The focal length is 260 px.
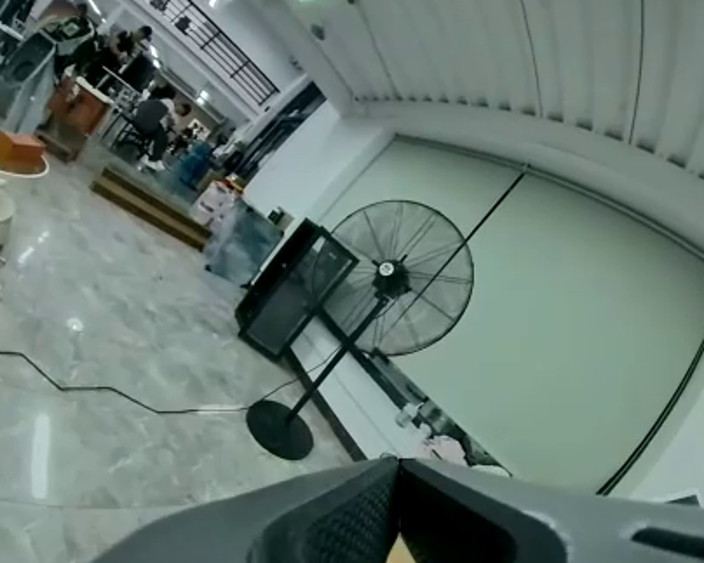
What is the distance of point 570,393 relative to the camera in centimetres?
107.2

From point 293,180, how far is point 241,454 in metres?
3.25

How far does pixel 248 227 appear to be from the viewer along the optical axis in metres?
2.63

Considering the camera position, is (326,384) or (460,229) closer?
(326,384)

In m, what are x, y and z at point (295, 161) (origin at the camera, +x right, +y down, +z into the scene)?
(-0.824, -1.724, 3.734)

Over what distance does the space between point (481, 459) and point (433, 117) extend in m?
3.00

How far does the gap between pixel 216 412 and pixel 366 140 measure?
302.9cm

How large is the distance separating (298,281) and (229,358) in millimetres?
715

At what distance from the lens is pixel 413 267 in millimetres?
1215

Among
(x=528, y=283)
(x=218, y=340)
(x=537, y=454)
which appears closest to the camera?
(x=537, y=454)

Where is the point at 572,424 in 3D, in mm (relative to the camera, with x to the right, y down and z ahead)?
(1195, 746, 990)

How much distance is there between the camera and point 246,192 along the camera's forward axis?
425.5cm

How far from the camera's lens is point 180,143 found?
217.50 inches

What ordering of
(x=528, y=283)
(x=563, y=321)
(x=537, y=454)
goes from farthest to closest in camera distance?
(x=528, y=283), (x=563, y=321), (x=537, y=454)

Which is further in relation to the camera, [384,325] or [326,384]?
[326,384]

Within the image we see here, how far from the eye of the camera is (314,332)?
2.09 metres

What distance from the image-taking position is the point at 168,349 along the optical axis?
1.25 metres

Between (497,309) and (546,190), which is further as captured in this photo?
(546,190)

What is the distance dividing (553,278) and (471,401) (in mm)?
967

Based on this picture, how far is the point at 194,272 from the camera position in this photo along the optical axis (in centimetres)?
231.0

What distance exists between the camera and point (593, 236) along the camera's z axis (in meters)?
1.36

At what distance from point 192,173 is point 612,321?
641.8 centimetres

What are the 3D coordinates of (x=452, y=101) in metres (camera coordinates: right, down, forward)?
(0.925, -1.839, 2.338)
